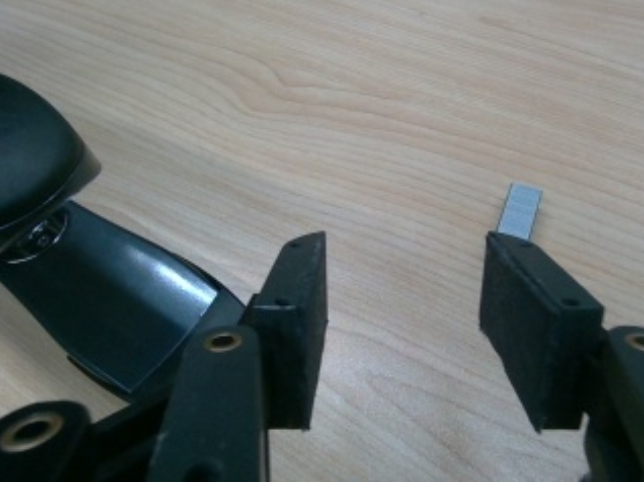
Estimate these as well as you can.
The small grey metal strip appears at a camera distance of 17.2 centimetres.
